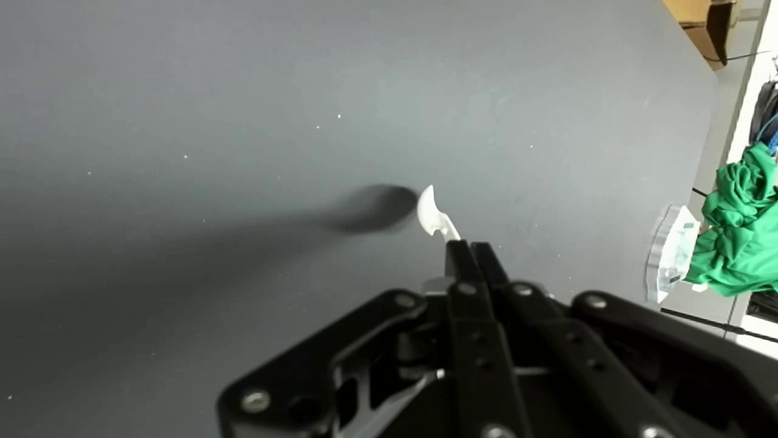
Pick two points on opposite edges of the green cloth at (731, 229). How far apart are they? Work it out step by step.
Actual size ≈ 46.3 cm
Endpoints: (731, 163), (731, 296)
Apparent size = 296 - 163 = 133 px
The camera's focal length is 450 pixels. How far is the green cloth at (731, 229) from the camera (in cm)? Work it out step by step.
Depth = focal length * actual size / apparent size = 450 * 46.3 / 133 = 156.7 cm
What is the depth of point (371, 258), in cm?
29.2
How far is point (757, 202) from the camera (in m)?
1.462
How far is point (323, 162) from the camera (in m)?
0.249
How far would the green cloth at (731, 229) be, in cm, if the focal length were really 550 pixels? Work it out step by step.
Depth = focal length * actual size / apparent size = 550 * 46.3 / 133 = 191.5 cm
